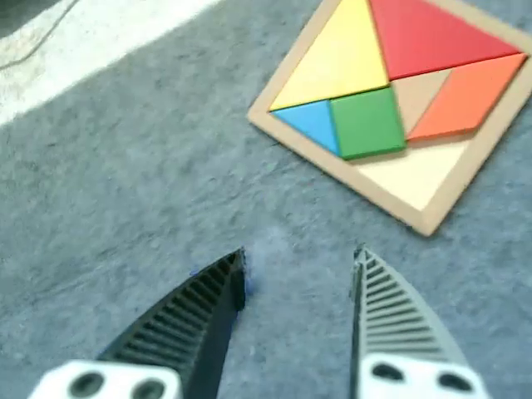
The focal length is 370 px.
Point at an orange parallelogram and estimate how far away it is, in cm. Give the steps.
Position in the image: (465, 95)
Endpoints: (443, 82), (488, 113)
Apparent size = √((488 - 443)² + (113 - 82)²) = 55 px
Actual size ≈ 2.7 cm
Depth = focal length · actual size / apparent size = 370 · 2.7 / 55 = 18.2 cm
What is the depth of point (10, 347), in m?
0.26
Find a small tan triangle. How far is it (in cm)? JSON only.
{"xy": [420, 95], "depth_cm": 20.2}
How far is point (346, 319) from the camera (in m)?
0.21
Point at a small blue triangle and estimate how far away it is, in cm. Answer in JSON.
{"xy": [312, 120], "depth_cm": 21.2}
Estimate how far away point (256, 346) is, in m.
0.22
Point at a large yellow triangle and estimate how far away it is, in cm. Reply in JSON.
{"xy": [345, 62], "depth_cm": 21.0}
